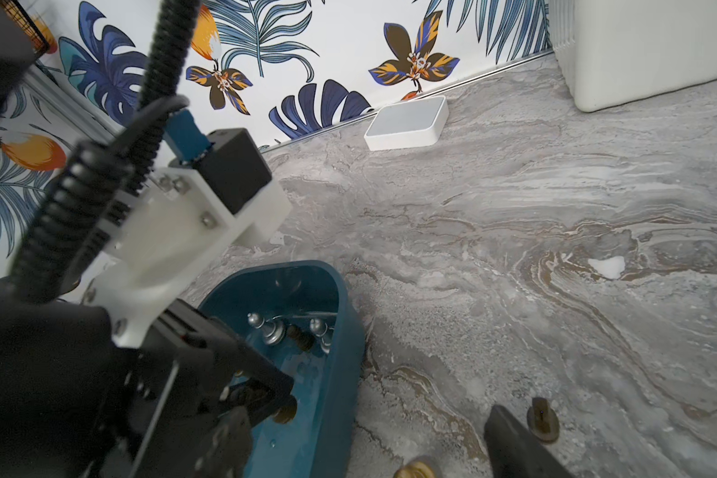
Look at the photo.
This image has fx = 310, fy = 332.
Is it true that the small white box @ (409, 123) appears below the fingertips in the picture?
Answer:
no
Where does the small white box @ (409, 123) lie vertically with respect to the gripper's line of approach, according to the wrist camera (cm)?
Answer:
4.8 up
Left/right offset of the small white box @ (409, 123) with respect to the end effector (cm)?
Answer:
4.9 right
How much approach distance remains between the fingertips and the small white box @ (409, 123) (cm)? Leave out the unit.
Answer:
37.5
